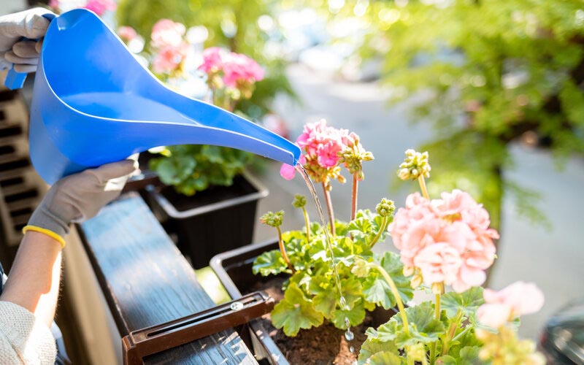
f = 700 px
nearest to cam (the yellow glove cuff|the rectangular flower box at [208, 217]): the yellow glove cuff
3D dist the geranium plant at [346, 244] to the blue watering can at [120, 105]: 36 cm
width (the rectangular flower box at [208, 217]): 17 cm
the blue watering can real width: 14 cm
